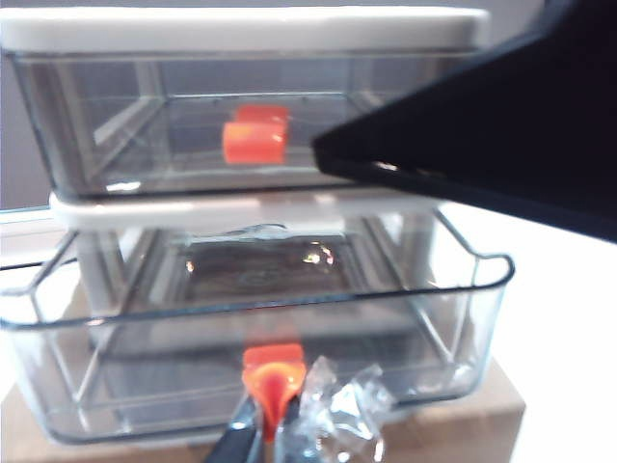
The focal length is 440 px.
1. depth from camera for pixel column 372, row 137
4.3 in.
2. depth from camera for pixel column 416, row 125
4.0 in.
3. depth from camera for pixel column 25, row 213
23.6 in.
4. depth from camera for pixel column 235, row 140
4.4 in.
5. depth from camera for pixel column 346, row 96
5.3 in.
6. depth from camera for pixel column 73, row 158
5.0 in.
